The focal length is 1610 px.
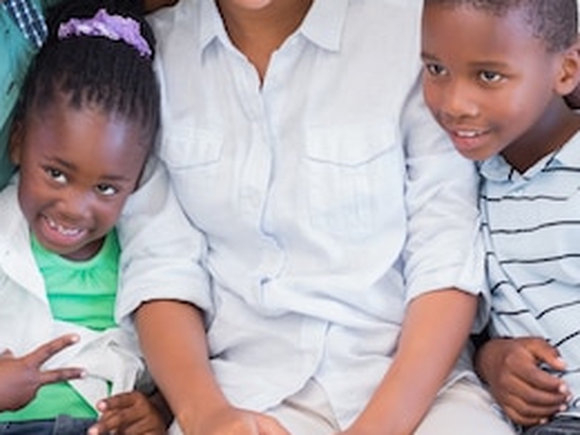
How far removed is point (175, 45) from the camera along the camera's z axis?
5.67 ft

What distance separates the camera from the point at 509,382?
1632 mm

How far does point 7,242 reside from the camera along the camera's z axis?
1678mm

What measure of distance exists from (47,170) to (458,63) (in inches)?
17.1

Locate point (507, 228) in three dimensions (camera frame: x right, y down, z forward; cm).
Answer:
(22, 1, 166)

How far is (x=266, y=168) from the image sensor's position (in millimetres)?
1679

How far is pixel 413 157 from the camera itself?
168 cm

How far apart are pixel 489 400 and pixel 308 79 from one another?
14.9 inches

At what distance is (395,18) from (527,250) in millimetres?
280

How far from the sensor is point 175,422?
1645 millimetres

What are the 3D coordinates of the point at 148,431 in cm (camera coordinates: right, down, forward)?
(-14, 22, 164)

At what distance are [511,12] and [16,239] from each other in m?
0.56

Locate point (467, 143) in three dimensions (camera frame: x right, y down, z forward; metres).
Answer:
(0.18, -0.07, 1.62)

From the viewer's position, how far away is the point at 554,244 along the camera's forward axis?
1.62 meters

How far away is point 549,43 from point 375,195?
23 centimetres

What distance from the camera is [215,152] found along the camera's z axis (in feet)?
5.54

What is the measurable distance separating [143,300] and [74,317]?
10 cm

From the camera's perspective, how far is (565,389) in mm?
1614
